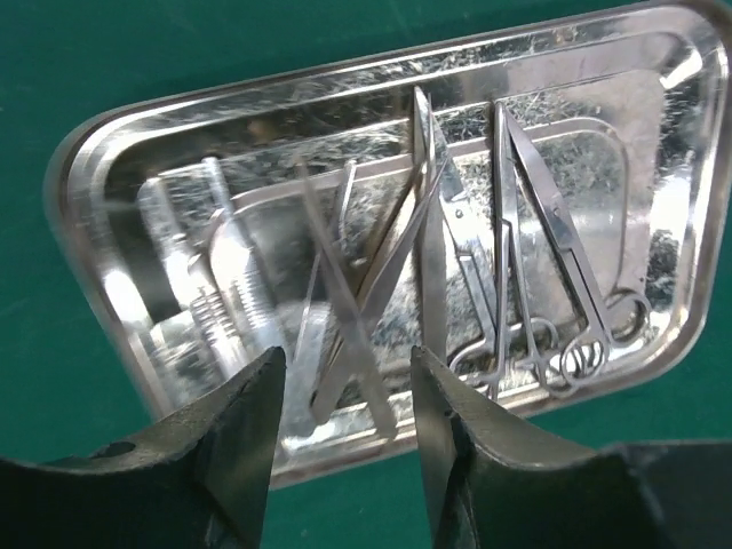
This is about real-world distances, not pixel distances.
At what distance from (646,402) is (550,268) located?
0.11m

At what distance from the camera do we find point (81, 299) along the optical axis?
6.34 inches

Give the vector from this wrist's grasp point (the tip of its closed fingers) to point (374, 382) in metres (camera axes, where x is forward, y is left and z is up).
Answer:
(0.049, -0.009, -0.022)

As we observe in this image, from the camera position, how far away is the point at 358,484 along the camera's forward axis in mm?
220

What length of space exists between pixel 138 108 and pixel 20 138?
0.04 meters

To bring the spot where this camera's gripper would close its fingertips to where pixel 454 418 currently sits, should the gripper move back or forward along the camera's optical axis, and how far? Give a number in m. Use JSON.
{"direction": "back", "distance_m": 0.062}

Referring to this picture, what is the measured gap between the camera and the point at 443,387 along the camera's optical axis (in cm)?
10.4

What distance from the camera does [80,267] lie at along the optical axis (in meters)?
0.15

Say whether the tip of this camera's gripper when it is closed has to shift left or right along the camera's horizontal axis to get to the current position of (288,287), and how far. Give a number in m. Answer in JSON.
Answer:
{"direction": "left", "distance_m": 0.025}

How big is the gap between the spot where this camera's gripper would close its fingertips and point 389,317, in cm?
4.1

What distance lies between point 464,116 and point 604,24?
0.187 feet

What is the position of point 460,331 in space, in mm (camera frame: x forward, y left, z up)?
(196, -38, -23)

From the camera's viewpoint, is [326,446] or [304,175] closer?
[304,175]

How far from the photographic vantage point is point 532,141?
0.17m

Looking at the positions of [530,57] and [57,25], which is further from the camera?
[530,57]

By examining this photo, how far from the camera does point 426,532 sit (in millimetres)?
242

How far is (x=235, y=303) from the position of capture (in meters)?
0.17

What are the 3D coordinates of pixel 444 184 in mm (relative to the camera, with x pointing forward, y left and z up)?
(168, -27, 35)

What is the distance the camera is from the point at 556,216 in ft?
0.59

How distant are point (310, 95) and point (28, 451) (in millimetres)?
182

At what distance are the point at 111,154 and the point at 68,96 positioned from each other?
0.067 feet

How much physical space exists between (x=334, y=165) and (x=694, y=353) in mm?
208

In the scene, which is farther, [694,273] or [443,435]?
[694,273]

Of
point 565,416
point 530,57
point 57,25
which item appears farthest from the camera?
point 565,416

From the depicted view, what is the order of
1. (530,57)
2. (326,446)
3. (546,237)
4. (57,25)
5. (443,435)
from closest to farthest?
1. (443,435)
2. (57,25)
3. (530,57)
4. (546,237)
5. (326,446)

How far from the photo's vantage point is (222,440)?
0.08 m

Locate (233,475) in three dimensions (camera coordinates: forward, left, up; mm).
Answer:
(87, 28, -39)
